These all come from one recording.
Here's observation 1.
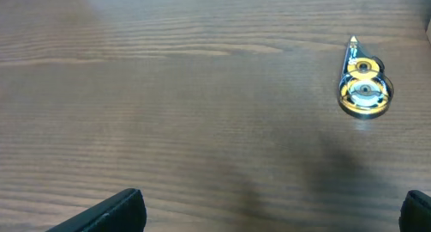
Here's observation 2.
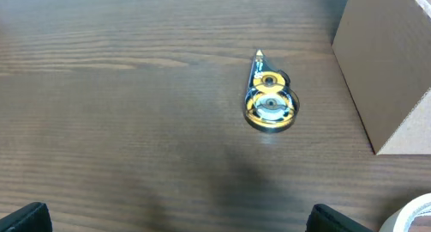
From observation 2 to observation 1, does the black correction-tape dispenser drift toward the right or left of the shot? right
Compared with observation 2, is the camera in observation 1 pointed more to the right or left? left
